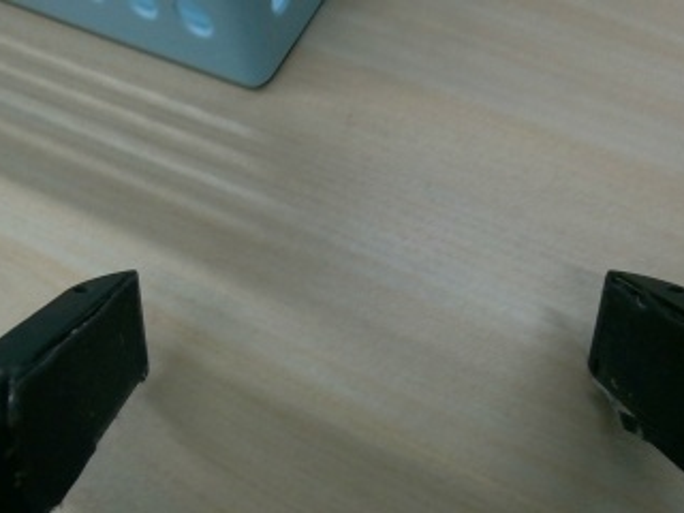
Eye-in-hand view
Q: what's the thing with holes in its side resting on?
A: it's sitting on a light wood-grain surface.
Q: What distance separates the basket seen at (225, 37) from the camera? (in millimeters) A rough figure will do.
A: 105 mm
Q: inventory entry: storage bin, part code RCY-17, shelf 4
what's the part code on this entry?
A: RCY-17
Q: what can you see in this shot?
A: a blue-grey basket, a wood-grain surface and two black gripper jaws
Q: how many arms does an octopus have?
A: eight
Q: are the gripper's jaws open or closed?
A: the jaws are wide open with nothing between them.
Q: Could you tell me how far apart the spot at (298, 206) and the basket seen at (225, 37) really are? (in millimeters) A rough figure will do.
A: 42 mm
